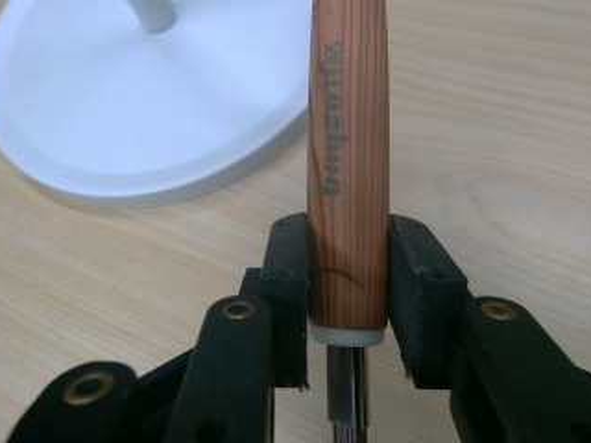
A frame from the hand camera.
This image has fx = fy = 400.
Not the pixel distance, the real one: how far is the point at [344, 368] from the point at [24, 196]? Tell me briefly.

It's about 19.7 cm.

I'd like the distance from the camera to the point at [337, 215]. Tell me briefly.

It's about 7.8 cm away.

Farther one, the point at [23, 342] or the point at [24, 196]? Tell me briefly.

The point at [24, 196] is more distant.

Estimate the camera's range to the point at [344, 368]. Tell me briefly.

I'd estimate 8.1 cm.

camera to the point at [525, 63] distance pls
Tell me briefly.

17.6 cm from the camera.

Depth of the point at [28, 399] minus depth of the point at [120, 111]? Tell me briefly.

Estimated -3.1 cm.

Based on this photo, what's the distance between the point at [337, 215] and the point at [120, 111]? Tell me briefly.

Around 16.2 cm.

